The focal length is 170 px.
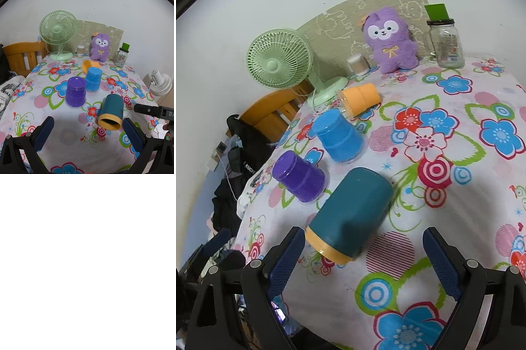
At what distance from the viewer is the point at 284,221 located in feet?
0.972

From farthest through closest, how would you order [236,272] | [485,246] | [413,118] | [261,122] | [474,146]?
1. [261,122]
2. [413,118]
3. [474,146]
4. [485,246]
5. [236,272]

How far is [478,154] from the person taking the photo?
175 mm

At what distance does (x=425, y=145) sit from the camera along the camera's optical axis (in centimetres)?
22.6

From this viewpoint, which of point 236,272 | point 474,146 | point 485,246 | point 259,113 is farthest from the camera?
point 259,113

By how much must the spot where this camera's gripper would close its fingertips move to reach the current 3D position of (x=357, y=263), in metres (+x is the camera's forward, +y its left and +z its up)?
(0.059, 0.004, -0.067)

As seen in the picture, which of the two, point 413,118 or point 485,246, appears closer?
point 485,246

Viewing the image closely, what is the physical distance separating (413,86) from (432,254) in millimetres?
369

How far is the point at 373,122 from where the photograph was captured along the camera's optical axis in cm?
32.0

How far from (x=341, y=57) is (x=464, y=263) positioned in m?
0.670

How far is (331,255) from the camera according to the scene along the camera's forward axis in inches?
6.16

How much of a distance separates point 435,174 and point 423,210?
5.3 cm

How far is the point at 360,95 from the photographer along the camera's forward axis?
315 mm

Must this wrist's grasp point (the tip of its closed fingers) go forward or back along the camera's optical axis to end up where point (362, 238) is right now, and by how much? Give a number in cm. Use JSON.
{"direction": "forward", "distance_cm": 4.4}

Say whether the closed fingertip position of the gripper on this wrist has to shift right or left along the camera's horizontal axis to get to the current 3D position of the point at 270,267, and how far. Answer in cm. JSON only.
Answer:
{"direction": "left", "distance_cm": 5.3}

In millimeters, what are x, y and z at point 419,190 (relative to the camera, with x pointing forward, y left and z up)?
(197, -87, -19)

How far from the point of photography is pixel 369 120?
330mm

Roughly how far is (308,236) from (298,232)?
74 millimetres

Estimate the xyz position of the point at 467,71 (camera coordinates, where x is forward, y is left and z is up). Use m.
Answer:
(0.277, -0.281, 0.268)

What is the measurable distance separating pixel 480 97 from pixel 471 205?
0.225 m

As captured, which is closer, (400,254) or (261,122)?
(400,254)

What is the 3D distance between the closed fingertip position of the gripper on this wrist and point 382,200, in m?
0.061

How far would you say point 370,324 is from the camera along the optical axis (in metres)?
0.131

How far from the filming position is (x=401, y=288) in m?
0.143

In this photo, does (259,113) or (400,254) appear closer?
(400,254)

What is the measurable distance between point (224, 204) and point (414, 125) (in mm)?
1224

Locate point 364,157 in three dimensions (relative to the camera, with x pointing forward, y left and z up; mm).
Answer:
(278, -22, 30)
